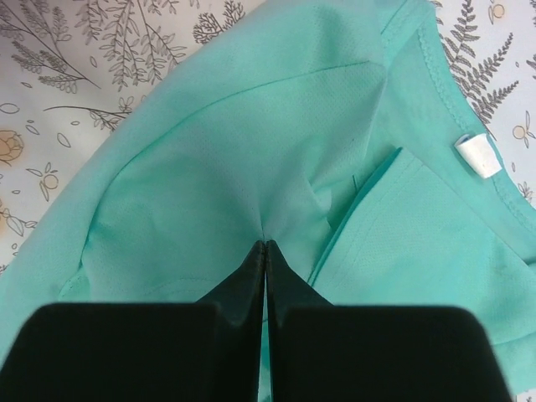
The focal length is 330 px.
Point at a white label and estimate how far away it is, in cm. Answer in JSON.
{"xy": [475, 148], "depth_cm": 19.3}
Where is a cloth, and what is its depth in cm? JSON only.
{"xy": [311, 146], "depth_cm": 16.7}
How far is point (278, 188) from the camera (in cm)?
16.6
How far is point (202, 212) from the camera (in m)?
0.17
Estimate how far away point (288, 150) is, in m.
0.17
